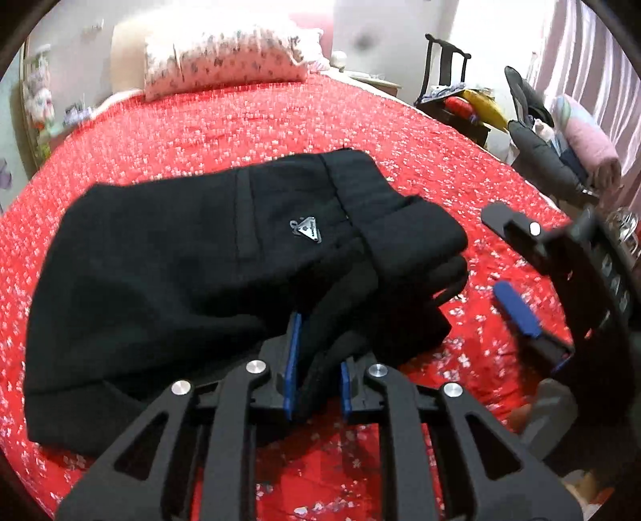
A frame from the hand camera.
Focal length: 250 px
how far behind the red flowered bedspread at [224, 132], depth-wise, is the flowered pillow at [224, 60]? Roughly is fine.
How much farther the flowered pillow at [224, 60] is than the red flowered bedspread at [224, 132] from the camera: 253 mm.

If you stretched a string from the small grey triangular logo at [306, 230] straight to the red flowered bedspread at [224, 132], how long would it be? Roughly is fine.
Measured in 3D, the distance from the small grey triangular logo at [306, 230] to the red flowered bedspread at [224, 132] is 385 mm.

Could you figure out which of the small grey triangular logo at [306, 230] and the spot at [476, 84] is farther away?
Of the small grey triangular logo at [306, 230] and the spot at [476, 84], the more distant from the viewpoint is the spot at [476, 84].

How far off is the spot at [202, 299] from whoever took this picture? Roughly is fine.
The spot at [202, 299] is at a depth of 121 mm.

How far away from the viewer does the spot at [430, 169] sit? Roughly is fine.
Looking through the camera, the spot at [430, 169] is about 372 mm away.

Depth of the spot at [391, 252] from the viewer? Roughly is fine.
The photo places the spot at [391, 252] at a depth of 96 mm.

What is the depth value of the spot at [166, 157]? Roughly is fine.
The depth of the spot at [166, 157] is 323 mm.

